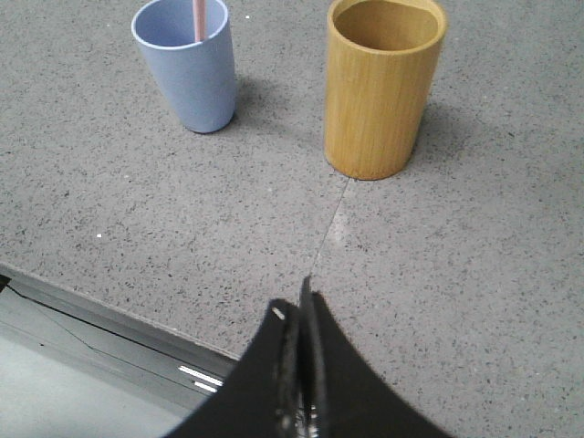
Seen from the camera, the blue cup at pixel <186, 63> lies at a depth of 0.353 m.
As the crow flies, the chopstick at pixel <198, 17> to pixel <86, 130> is 0.182 m.
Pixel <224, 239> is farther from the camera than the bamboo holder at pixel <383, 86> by 0.061 m.
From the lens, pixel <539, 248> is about 0.349 m away.
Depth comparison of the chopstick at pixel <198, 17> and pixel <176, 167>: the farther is pixel <176, 167>.
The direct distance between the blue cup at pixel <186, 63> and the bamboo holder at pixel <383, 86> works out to 0.155 m.
